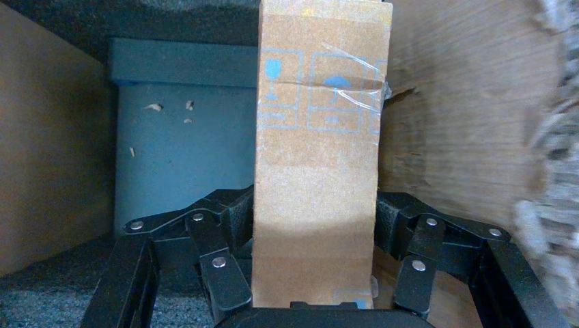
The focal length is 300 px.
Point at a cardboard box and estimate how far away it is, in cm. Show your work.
Pixel: (317, 156)
Edge pixels: (256, 150), (378, 156)
Size in the image = √((378 - 256)² + (156 - 150)²) = 122 px
Physical size ≈ 5.0 cm
Distance = focal length × physical size / size in the image = 300 × 5.0 / 122 = 12.3 cm
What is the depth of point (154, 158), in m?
0.316
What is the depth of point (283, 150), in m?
0.119
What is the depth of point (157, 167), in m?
0.317
